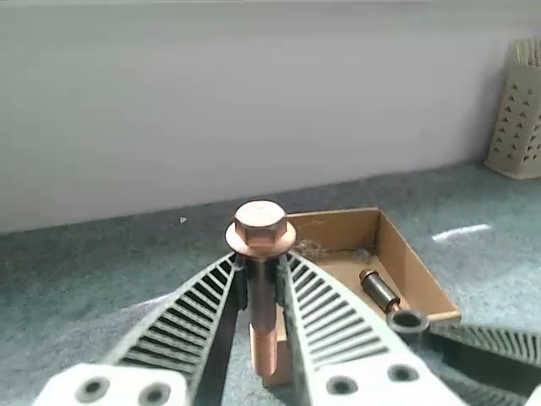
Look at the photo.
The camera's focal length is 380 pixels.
- How far from the camera would you say point (43, 350) is?
A) 6.7 cm B) 31.4 cm C) 14.5 cm D) 68.1 cm
- B) 31.4 cm
- camera to point (418, 283) distance pls
A) 34.4 cm B) 17.1 cm
- A) 34.4 cm
- Give me the depth of point (177, 214).
A) 49.6 cm B) 78.2 cm C) 123.4 cm D) 194.5 cm
- A) 49.6 cm
- Camera distance of point (275, 41)?
A) 9.6 cm B) 43.5 cm C) 20.4 cm
- B) 43.5 cm
- How far apart, point to point, are point (418, 283) and point (43, 350)?
A) 70.6 cm B) 32.6 cm
- B) 32.6 cm
- Depth estimate for point (300, 137), please.
A) 27.3 cm B) 51.1 cm C) 95.8 cm D) 179.5 cm
- B) 51.1 cm
- If I'm looking through this camera, how far away is point (138, 74)?
A) 70.8 cm B) 23.5 cm C) 40.8 cm
- C) 40.8 cm
